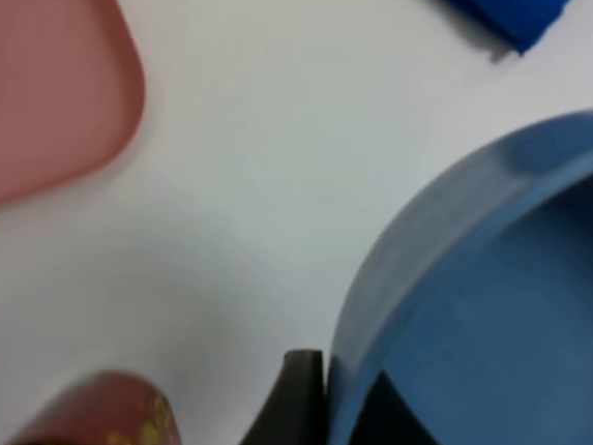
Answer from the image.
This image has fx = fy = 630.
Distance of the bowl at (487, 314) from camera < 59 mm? no
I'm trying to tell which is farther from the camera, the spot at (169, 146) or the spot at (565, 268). spot at (169, 146)
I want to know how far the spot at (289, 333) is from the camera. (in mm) 288
